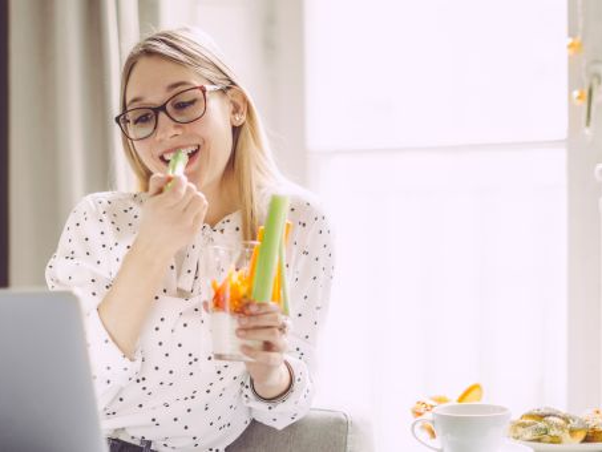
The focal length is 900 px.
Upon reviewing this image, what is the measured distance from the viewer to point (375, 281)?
265 cm

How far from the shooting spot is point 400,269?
2.63 m

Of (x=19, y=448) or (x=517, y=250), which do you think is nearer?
(x=19, y=448)

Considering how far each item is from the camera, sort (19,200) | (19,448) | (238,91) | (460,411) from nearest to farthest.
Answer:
(19,448) → (460,411) → (238,91) → (19,200)

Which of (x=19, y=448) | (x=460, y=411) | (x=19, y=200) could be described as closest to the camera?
(x=19, y=448)

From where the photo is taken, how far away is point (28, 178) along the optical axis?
233 cm

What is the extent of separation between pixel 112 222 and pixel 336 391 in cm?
121

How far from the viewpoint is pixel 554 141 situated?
2.47m

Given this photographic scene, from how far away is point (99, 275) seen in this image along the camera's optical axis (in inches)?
61.8

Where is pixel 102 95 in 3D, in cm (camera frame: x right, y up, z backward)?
(-53, 35, -237)

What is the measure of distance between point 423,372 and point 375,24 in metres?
1.02

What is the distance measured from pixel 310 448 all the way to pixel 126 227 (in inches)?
20.9

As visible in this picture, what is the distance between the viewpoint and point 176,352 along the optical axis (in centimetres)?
154

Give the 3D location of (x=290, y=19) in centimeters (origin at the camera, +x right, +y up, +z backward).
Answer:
(-3, 63, -272)

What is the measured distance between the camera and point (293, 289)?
1642 millimetres

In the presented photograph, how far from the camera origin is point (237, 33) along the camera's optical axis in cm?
272

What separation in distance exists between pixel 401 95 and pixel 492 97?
26 cm

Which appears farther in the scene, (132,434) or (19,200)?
(19,200)

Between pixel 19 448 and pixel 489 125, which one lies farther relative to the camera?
pixel 489 125

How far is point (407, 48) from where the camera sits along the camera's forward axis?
2.61 m

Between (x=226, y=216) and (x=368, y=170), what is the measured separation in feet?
3.39

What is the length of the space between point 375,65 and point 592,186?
702 millimetres

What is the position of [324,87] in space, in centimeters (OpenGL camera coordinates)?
(7, 42, -271)
